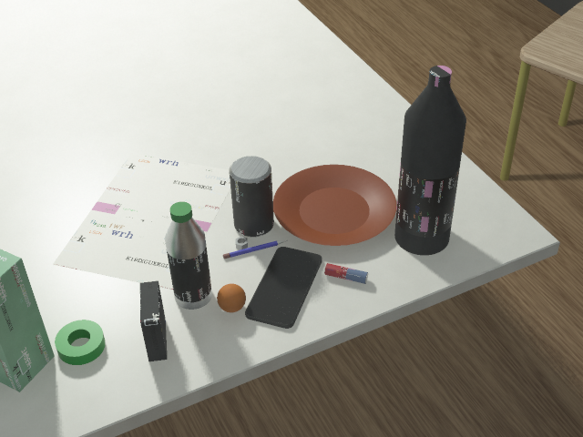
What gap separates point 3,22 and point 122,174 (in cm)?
66.4

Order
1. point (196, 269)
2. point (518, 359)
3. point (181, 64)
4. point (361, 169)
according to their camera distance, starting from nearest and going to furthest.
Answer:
point (196, 269)
point (361, 169)
point (181, 64)
point (518, 359)

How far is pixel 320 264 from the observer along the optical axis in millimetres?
1308

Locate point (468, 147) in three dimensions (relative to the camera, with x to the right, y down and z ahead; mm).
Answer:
(590, -238, 2793)

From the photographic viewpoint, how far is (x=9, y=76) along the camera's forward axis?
174.1 centimetres

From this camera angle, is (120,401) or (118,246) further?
(118,246)

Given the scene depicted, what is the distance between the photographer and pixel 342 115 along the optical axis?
5.292ft

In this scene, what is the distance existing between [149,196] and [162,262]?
0.550ft

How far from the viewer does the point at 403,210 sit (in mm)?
1290

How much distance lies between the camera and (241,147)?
5.063 feet

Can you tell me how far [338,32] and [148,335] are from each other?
7.997 ft

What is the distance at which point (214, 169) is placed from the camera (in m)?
1.50

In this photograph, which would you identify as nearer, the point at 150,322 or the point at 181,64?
the point at 150,322

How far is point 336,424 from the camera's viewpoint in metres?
2.00

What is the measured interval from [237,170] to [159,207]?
0.20 metres

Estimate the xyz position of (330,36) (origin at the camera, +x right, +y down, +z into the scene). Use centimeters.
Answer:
(8.5, -39.7, 183.3)

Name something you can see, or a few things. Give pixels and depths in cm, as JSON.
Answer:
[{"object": "bottle", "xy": [430, 167], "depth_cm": 120.6}, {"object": "phone", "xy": [283, 287], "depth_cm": 126.9}]

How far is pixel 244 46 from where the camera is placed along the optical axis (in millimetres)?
1810
